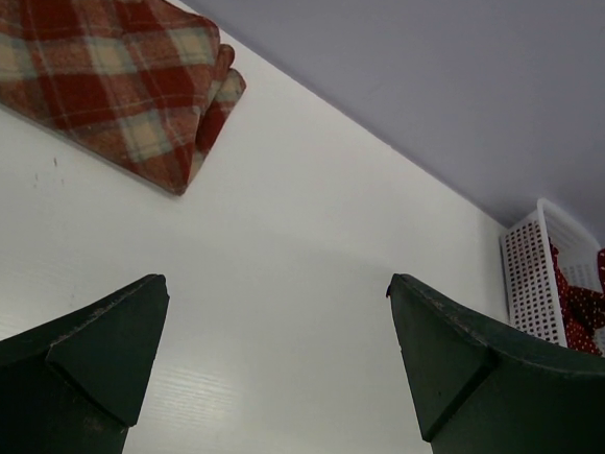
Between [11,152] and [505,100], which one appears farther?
[505,100]

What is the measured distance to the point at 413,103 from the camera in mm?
643

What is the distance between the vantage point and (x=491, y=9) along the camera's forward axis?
1.661 feet

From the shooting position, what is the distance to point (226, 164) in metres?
0.48

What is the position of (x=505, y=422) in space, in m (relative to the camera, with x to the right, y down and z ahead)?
(0.035, 0.034, 0.070)

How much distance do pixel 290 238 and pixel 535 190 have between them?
539 mm

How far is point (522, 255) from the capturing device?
0.76m

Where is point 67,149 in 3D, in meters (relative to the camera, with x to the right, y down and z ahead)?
(-0.221, -0.072, 0.377)

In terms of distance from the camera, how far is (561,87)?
0.58 meters

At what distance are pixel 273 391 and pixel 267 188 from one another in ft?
0.78

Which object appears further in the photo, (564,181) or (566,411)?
(564,181)

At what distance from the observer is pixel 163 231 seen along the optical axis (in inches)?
16.05

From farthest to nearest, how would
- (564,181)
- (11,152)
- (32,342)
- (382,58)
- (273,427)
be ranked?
(564,181)
(382,58)
(273,427)
(11,152)
(32,342)

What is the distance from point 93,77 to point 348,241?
358mm

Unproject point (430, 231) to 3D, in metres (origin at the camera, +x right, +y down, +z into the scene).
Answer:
(0.217, 0.007, 0.697)

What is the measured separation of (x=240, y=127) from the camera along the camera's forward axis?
517mm

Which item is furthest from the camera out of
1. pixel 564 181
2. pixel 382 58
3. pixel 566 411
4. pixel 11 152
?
pixel 564 181

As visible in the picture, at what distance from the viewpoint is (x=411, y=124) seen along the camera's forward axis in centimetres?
67.8

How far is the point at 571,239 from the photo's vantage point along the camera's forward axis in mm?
860

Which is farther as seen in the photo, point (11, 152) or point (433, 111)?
point (433, 111)

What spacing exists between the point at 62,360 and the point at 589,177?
2.849 feet

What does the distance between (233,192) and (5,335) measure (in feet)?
0.85

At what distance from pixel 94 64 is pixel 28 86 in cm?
6.2
